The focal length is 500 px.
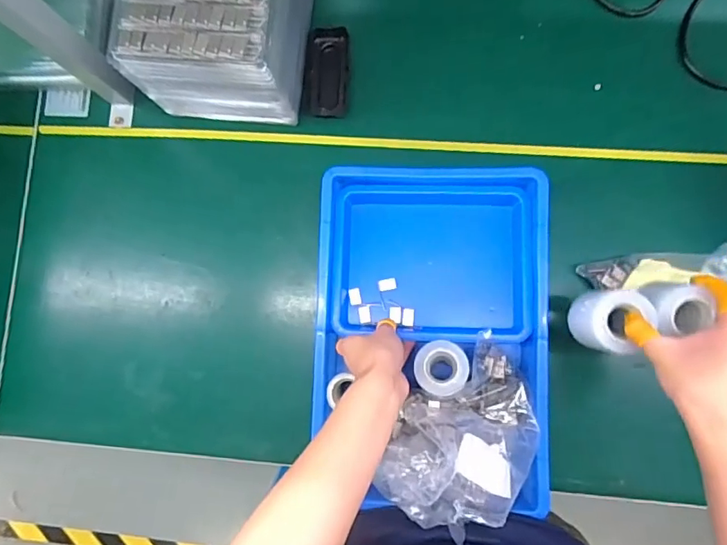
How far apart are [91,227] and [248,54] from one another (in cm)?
32.6

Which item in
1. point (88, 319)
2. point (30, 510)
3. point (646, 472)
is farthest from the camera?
point (30, 510)

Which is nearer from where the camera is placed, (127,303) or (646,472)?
(646,472)

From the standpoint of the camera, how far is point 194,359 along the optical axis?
2.024ft

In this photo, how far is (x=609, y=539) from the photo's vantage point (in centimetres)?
151.0

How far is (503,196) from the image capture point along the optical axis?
1.866ft

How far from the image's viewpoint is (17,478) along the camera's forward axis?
1409mm

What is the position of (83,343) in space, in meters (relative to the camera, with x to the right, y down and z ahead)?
(-0.349, 0.089, 0.627)

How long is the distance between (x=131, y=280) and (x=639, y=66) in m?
0.693

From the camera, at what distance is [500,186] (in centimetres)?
56.7

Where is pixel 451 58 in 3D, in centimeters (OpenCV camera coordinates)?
(11.1, -27.2, 63.8)

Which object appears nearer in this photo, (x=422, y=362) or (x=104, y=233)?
(x=422, y=362)

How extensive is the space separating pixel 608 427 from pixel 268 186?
519mm

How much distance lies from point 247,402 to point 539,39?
0.574m

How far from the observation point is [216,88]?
21.63 inches

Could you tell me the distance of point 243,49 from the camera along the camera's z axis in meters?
0.487

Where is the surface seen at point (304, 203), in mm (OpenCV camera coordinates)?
(-76, -89, 648)

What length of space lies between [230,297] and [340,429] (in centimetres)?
27.7

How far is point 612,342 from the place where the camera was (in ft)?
1.478

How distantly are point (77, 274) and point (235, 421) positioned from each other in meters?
0.276

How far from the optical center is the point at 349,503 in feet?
1.285

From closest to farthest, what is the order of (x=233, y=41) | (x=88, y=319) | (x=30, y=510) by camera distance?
(x=233, y=41) < (x=88, y=319) < (x=30, y=510)

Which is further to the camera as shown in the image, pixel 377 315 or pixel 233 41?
pixel 377 315
